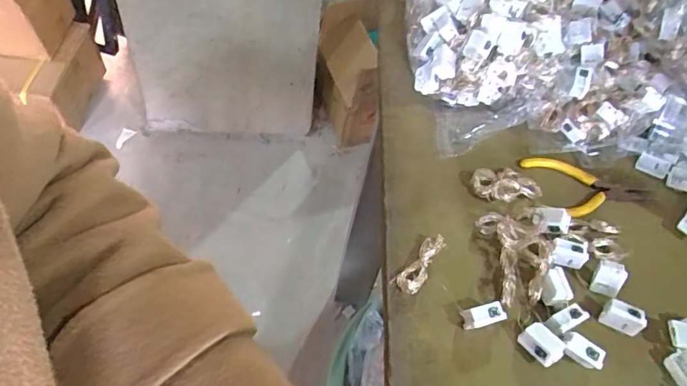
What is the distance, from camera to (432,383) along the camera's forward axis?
32.4 cm

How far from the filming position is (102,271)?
244 millimetres

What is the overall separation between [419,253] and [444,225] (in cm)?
4.1

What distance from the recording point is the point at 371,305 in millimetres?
890

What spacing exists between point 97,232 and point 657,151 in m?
0.487

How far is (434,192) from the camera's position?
419 mm

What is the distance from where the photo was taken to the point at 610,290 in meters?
0.366

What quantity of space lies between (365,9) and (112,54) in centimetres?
71.3

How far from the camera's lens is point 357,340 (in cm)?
86.9

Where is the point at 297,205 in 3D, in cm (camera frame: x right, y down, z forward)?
(-11.6, 3.1, 121.1)

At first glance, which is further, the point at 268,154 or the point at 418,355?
the point at 268,154

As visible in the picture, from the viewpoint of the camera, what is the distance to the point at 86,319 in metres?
0.229

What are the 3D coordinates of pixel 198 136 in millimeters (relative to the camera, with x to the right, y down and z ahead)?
(-387, -151, 1293)

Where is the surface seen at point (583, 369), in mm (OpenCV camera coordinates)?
(167, 123, 337)

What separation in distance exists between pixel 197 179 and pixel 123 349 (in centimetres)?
104.6

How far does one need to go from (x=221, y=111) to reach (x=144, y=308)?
1053 mm

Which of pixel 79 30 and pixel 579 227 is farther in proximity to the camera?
pixel 79 30

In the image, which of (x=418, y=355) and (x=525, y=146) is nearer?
(x=418, y=355)

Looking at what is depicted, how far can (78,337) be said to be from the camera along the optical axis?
22.6cm

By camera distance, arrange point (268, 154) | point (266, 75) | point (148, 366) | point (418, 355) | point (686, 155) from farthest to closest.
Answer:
1. point (268, 154)
2. point (266, 75)
3. point (686, 155)
4. point (418, 355)
5. point (148, 366)

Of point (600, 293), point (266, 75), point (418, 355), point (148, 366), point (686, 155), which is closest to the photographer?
point (148, 366)

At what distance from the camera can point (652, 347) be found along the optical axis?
35.6 centimetres

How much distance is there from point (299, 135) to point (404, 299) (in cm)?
100.1
